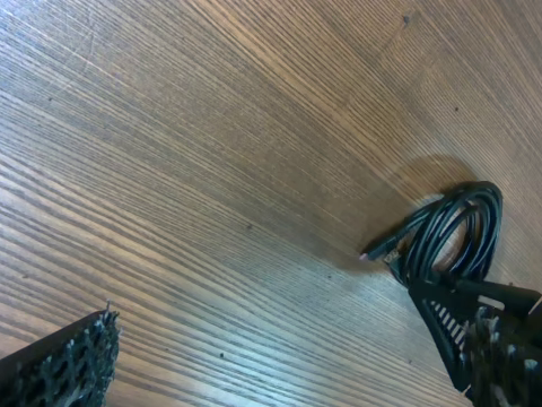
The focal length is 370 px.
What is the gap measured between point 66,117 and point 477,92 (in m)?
0.289

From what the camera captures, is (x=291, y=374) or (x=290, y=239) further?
(x=291, y=374)

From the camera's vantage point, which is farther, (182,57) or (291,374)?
(291,374)

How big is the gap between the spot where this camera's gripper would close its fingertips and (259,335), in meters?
0.216

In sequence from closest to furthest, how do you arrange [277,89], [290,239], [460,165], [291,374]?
[277,89], [290,239], [460,165], [291,374]

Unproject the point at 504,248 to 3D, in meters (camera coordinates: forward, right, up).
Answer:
(0.352, 0.236, -0.045)

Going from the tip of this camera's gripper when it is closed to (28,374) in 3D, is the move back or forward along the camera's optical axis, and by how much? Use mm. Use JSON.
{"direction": "back", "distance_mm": 27}

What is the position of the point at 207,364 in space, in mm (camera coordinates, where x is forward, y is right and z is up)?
(293, -50, -128)

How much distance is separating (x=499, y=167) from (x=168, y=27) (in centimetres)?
29.0

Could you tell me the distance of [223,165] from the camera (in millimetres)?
241

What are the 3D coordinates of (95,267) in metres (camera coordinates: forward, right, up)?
(0.241, -0.112, -0.041)

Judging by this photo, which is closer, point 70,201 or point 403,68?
point 70,201

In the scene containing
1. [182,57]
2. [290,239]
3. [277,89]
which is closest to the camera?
[182,57]

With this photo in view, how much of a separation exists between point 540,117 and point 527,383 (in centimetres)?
32.7

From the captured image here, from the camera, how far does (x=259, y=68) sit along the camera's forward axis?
227 millimetres

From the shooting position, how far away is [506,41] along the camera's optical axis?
0.891ft

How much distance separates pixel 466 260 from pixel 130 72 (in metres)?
0.313

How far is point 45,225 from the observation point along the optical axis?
0.733ft

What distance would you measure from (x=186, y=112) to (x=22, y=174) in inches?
3.79

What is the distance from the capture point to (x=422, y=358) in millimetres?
374

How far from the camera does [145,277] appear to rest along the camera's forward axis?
0.828 ft

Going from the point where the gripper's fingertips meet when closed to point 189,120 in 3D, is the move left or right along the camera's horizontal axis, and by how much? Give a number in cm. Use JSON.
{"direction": "left", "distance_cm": 5.5}

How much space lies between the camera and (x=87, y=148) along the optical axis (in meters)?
0.215

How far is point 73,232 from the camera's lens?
0.229 meters

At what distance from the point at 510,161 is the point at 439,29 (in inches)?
5.65

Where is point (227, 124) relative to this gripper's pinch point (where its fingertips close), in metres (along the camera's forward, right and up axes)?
(0.139, -0.033, 0.083)

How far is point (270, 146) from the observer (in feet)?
0.808
